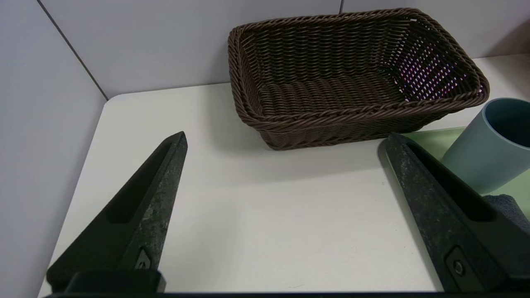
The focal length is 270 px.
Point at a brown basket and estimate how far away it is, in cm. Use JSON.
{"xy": [345, 78], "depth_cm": 45.4}
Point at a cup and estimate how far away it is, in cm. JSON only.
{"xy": [486, 157], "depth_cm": 27.3}
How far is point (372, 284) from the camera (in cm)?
27.6
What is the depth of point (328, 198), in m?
0.335
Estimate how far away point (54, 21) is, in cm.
36.3
